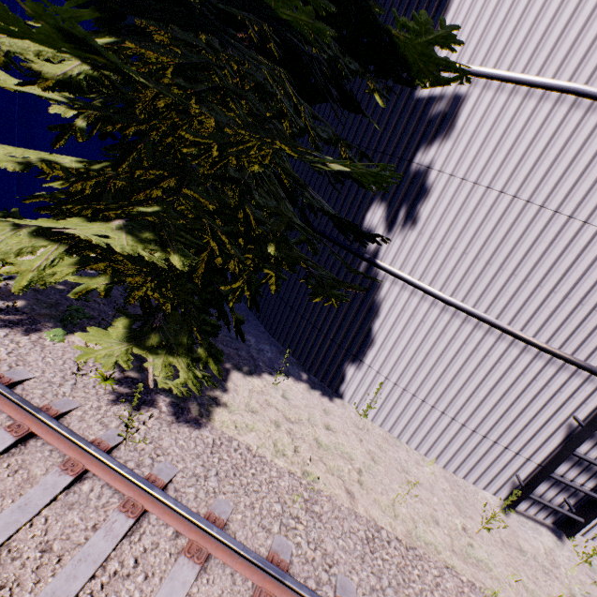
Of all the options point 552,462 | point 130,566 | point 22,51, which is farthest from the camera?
point 552,462

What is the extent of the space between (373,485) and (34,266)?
6116 mm

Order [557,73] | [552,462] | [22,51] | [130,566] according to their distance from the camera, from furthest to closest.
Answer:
[552,462], [557,73], [22,51], [130,566]

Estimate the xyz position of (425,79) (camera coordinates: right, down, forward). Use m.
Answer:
(1.97, -3.39, 4.63)

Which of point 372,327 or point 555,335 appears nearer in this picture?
point 555,335

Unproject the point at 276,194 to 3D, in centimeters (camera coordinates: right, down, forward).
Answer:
(-39, -189, 545)

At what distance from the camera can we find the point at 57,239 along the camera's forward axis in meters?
4.87

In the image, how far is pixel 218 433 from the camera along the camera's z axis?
14.3 feet

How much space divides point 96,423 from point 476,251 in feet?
19.0

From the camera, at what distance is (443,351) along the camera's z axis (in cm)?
511

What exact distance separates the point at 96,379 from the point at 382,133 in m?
6.08

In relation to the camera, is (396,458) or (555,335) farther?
(396,458)

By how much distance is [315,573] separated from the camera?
3.17 metres

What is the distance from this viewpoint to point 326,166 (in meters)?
4.14

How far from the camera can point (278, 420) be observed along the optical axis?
5.06 metres

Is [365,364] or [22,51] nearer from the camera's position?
[22,51]

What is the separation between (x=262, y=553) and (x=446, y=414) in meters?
3.74

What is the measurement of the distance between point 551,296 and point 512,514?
12.5 ft

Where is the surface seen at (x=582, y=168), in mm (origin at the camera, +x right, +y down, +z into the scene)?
(3728, -1710, 3929)

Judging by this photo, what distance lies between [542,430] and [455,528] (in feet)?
6.84

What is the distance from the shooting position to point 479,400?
503 centimetres

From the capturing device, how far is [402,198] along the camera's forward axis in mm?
5108

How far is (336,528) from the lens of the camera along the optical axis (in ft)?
12.2
